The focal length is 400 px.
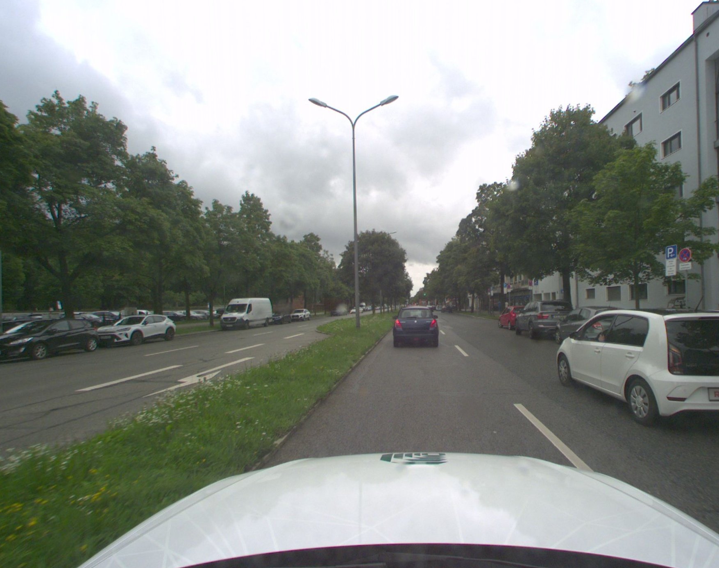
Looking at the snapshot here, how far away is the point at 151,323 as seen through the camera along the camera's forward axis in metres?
22.0

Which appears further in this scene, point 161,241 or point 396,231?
point 396,231

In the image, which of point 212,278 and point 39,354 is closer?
point 39,354

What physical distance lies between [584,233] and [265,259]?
103 feet

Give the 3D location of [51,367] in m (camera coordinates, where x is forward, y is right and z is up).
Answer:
(12.87, -8.95, -2.47)

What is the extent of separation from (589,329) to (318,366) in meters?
5.07

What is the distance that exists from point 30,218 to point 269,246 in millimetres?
22713

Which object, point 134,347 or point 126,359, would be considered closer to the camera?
point 126,359

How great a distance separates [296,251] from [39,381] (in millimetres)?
44994

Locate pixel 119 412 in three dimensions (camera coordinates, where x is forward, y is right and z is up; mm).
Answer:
(6102, -3385, -1832)

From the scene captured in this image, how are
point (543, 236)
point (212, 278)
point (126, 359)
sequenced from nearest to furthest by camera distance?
point (126, 359), point (543, 236), point (212, 278)

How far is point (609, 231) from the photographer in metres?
14.7

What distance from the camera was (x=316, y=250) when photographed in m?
63.6

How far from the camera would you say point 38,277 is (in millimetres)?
59606

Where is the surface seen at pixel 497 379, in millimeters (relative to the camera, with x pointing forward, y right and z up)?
(7748, 2835, -1915)

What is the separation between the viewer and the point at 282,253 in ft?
162

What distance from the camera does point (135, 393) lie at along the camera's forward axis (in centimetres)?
764

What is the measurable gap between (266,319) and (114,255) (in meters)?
19.1

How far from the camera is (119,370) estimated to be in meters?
11.3

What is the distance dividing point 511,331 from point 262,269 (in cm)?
2708

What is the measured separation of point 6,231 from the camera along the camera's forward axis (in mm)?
17479

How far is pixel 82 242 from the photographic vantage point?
763 inches

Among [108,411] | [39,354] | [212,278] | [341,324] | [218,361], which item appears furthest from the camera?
[212,278]
